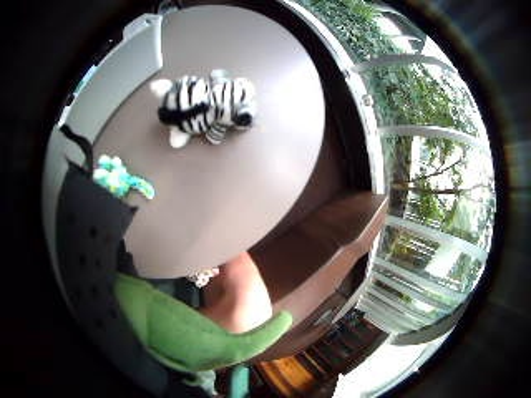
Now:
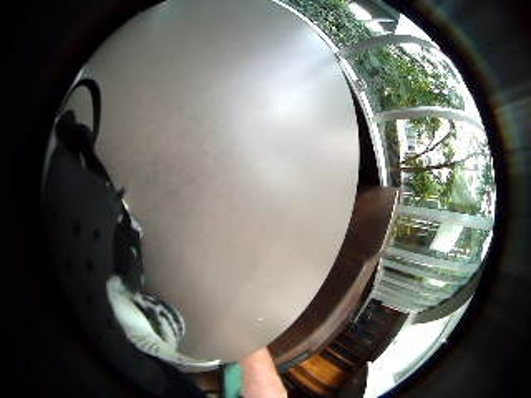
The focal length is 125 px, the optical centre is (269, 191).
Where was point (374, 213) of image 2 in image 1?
[360, 210]
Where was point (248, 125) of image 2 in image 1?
[262, 125]
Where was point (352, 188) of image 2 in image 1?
[312, 157]
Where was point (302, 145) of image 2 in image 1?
[281, 134]
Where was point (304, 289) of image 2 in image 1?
[275, 203]
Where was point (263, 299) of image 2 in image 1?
[254, 192]
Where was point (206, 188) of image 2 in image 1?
[247, 140]
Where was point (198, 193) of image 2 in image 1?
[244, 140]
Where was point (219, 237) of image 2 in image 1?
[247, 155]
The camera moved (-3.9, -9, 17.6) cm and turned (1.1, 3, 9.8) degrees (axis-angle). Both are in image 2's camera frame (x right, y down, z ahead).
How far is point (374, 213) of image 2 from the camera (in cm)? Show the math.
Same point in image 1: (360, 210)
Lens distortion: too large to triangulate
Depth ≈ 64.2 cm
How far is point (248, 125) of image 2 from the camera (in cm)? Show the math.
Same point in image 1: (262, 125)
Lens distortion: too large to triangulate
Depth ≈ 7.8 cm
